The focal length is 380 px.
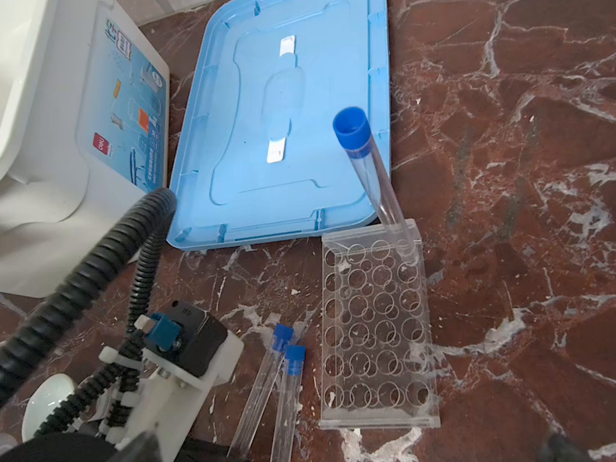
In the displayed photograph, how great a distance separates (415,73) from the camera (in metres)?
0.37

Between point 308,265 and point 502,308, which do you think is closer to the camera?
point 502,308

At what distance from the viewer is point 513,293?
0.845 ft

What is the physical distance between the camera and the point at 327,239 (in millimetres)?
302

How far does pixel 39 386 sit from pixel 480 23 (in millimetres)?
572

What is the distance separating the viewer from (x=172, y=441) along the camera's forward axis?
0.21m

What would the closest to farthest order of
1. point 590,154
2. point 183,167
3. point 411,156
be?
point 590,154, point 411,156, point 183,167

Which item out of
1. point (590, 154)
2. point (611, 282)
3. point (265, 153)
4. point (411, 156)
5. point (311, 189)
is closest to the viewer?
point (611, 282)

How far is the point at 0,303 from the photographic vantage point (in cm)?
51.4

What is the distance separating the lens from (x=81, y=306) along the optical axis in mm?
114

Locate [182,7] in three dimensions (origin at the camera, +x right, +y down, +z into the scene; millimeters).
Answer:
(-201, -342, 644)

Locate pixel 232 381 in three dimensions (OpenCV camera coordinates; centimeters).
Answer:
(-6.2, 12.1, 33.0)

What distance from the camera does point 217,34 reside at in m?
0.52

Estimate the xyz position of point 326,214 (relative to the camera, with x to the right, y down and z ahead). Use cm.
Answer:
(1.8, -1.4, 34.7)

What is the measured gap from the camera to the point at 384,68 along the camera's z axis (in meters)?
0.38

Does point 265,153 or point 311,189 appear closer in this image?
point 311,189

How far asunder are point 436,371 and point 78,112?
1.186 ft

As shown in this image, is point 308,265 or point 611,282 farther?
point 308,265

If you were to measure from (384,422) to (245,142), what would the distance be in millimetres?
298

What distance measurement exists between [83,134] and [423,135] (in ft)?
0.98

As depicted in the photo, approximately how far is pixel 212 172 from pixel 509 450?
362 mm

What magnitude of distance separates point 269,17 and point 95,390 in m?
0.45

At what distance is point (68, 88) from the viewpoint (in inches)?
13.77
